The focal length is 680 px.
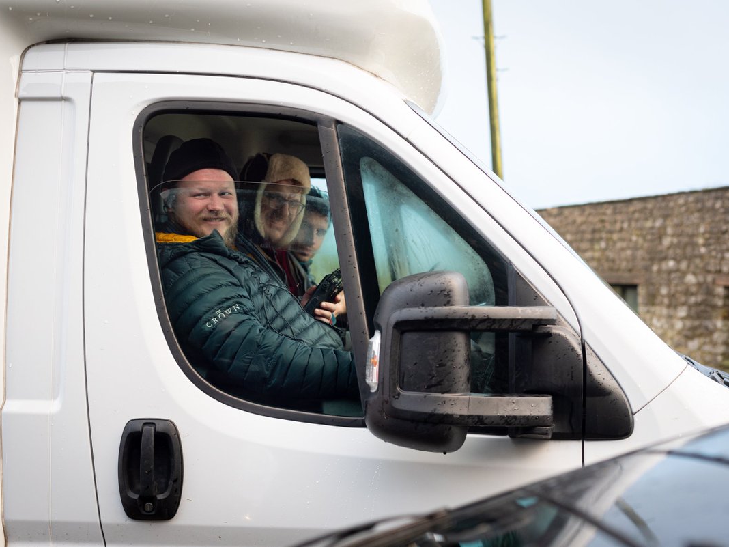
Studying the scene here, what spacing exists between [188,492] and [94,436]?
0.79 feet

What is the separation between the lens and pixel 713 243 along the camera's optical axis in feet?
46.8

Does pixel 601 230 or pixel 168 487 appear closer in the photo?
pixel 168 487

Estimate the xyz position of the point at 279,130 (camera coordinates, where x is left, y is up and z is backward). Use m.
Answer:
(0.22, 0.37, -1.76)

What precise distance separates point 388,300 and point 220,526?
0.63 meters

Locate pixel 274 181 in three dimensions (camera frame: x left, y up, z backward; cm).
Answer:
(24, 24, -180)

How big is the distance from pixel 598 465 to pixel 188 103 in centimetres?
120

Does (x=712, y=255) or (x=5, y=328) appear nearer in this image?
(x=5, y=328)

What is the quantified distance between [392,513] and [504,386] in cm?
37

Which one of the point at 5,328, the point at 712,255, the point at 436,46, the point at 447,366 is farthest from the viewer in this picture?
the point at 712,255

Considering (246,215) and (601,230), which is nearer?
(246,215)

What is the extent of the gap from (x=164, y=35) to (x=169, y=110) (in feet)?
0.59

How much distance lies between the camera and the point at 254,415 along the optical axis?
154cm

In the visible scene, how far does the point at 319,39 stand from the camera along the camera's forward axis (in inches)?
64.5

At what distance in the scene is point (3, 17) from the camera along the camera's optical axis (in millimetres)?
1543

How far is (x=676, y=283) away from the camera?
15099mm

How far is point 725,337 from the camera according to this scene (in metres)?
14.4

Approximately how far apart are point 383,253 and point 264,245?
33 centimetres

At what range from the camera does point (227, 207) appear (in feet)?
5.73

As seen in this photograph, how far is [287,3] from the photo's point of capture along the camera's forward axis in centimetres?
159

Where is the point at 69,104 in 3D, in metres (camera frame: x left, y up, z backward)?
(0.69, 0.39, -1.59)

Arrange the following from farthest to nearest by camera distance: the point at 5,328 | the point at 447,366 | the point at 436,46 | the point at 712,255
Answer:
the point at 712,255, the point at 436,46, the point at 5,328, the point at 447,366

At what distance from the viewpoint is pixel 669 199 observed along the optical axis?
14952mm
